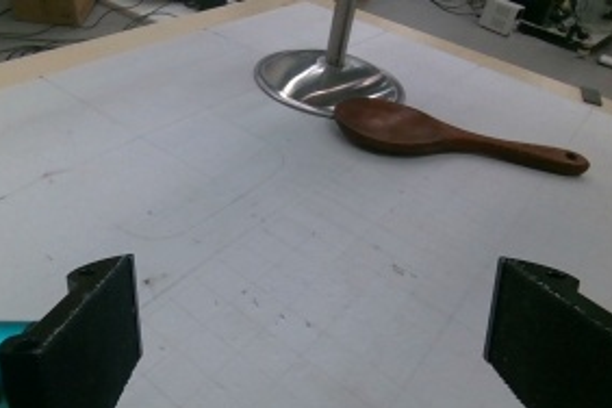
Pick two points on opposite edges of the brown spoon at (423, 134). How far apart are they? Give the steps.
Physical size ≈ 21.0 cm
Endpoints: (335, 117), (586, 167)
Size in the image = sqrt((586 - 335)^2 + (167 - 117)^2) = 256 px
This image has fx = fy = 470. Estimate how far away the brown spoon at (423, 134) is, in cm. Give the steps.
Distance from the camera = focal length * physical size / size in the image = 470 * 21.0 / 256 = 38.6 cm
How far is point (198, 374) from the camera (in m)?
0.219
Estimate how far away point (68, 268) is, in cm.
25.6
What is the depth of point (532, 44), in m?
2.716
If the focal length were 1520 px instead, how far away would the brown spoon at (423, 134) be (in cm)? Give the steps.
Distance from the camera = focal length * physical size / size in the image = 1520 * 21.0 / 256 = 124.7 cm
